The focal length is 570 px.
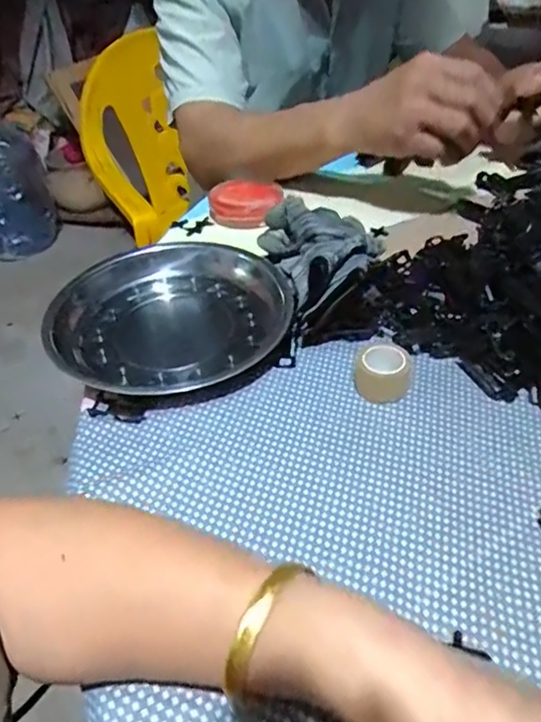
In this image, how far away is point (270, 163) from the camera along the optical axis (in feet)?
2.10

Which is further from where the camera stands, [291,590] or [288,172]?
[288,172]

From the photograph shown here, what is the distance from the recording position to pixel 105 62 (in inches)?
50.24

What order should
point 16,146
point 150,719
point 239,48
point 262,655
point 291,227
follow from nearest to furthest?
point 262,655 → point 150,719 → point 291,227 → point 239,48 → point 16,146

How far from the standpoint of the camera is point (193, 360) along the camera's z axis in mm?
430

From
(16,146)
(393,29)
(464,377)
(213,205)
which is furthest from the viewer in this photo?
(16,146)

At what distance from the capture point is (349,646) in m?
0.20

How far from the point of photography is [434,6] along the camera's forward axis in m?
0.92

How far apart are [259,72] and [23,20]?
1703mm

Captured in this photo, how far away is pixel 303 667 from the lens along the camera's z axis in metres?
0.20

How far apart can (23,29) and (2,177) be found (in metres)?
0.57

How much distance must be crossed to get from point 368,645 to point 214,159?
597 mm

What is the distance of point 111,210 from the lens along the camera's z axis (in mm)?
2340

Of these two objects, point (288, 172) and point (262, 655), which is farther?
point (288, 172)

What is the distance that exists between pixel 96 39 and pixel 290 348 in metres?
2.18

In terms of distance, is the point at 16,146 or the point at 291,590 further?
the point at 16,146

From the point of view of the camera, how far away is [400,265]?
512 millimetres

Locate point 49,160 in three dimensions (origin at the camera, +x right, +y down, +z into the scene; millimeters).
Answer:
(-982, -893, 2540)

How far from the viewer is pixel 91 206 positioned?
2330 mm

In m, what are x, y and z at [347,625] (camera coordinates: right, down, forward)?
(0.027, 0.093, 0.200)

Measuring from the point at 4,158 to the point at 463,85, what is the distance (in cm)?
196.6

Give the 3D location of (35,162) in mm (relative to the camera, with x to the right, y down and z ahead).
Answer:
(-931, -785, 2261)

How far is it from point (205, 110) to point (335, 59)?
29.3cm
